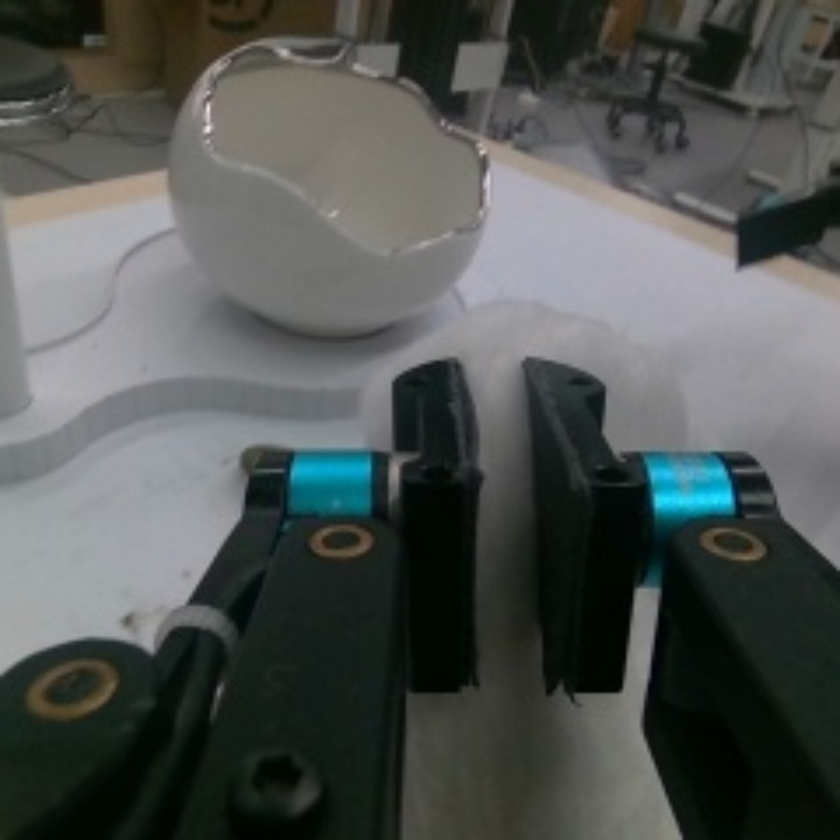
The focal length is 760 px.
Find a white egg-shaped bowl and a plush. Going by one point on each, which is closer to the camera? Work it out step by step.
White egg-shaped bowl: at (327, 176), depth ≈ 36.9 cm
Plush: at (530, 764), depth ≈ 9.6 cm
Comparison: 9.6 < 36.9
Closer: plush
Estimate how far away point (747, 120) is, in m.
3.98
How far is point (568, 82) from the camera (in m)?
3.67
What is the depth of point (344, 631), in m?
0.06
